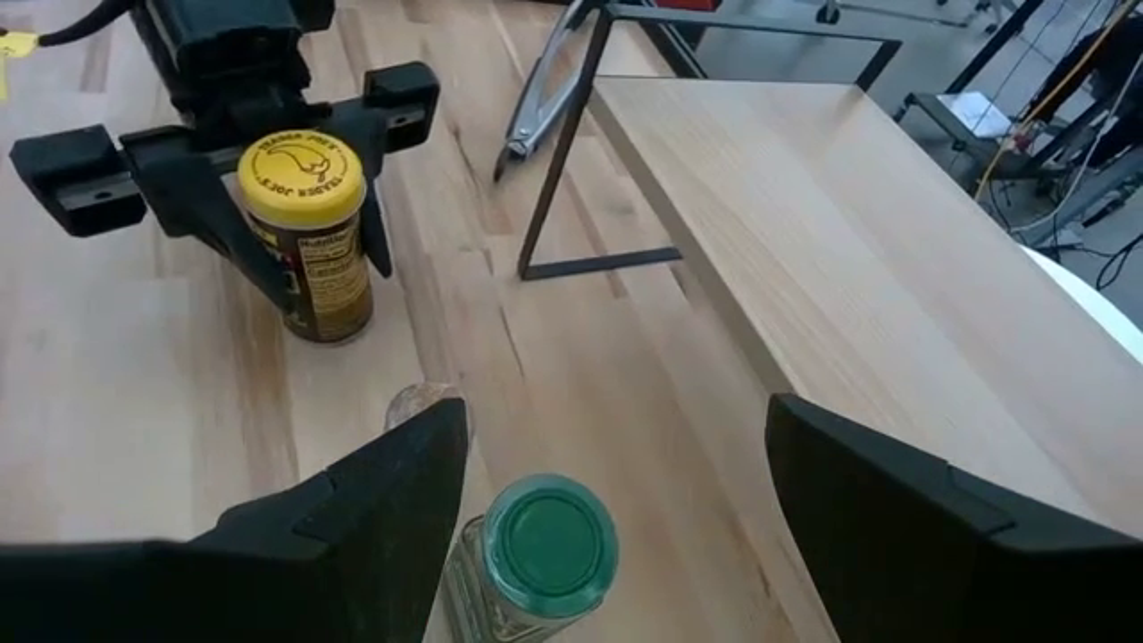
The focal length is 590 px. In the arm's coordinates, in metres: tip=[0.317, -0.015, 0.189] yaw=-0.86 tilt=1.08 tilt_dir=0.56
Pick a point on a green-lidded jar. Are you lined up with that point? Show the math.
Green-lidded jar: pixel (534, 554)
Where the gripper would land, going straight down: (525, 569)
Error right in the image ≈ 0.003 m
Error up in the image ≈ 0.004 m
Image right, in the arm's axes = (cos(yaw), sin(yaw)) = (cos(-0.86), sin(-0.86)) = (0.652, -0.758)
Image up, in the arm's axes = (-sin(yaw), cos(yaw)) = (0.758, 0.652)
Move = error right × image right + error up × image up = 0.003 × (0.652, -0.758) + 0.004 × (0.758, 0.652) = (0.005, 0.000) m
Target = tip + move = (0.317, -0.015) + (0.005, 0.000) = (0.322, -0.015) m
Distance to move = √(0.005² + 0.000²) = 0.005 m
Lined up (within 0.02 m)? 0.005 < 0.02, so yes
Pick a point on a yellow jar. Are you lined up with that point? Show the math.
Yellow jar: pixel (308, 242)
Where the gripper would land, going straight down: (525, 569)
Error right in the image ≈ -0.099 m
Error up in the image ≈ 0.132 m
Image right, in the arm's axes = (cos(yaw), sin(yaw)) = (cos(-0.86), sin(-0.86)) = (0.652, -0.758)
Image up, in the arm's axes = (-sin(yaw), cos(yaw)) = (0.758, 0.652)
Move = error right × image right + error up × image up = -0.099 × (0.652, -0.758) + 0.132 × (0.758, 0.652) = (0.036, 0.161) m
Target = tip + move = (0.317, -0.015) + (0.036, 0.161) = (0.353, 0.146) m
Distance to move = √(0.036² + 0.161²) = 0.165 m
Lined up (within 0.02 m)? 0.165 ≥ 0.02, so no
